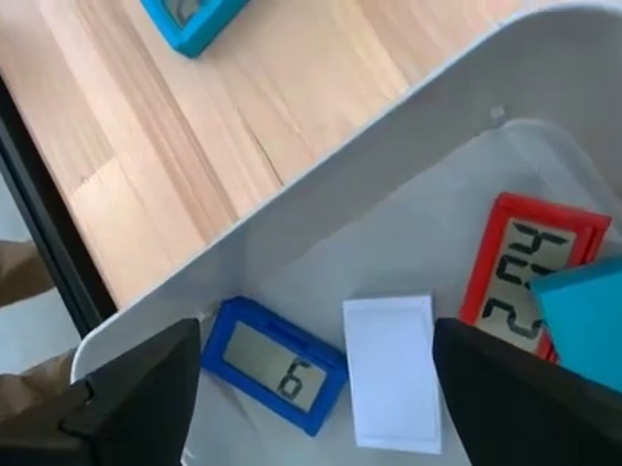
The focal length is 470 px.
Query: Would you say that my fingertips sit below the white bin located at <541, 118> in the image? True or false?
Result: True
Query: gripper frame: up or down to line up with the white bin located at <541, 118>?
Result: Up
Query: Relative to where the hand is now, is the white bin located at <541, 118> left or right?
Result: Right
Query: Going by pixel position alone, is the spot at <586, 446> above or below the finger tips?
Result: Below
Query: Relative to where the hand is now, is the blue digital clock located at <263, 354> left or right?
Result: Left
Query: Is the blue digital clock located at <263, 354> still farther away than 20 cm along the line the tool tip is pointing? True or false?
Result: False
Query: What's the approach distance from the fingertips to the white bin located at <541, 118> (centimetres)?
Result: Approx. 8.3 cm
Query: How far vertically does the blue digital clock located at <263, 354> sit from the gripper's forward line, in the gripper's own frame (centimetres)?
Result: Down 6.0 cm
